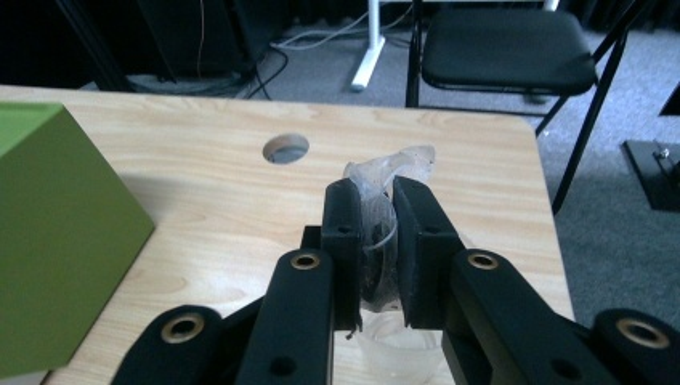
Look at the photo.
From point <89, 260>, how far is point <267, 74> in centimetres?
161cm.
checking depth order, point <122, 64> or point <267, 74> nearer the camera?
Point <122, 64>.
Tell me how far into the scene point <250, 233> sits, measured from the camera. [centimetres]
30cm.
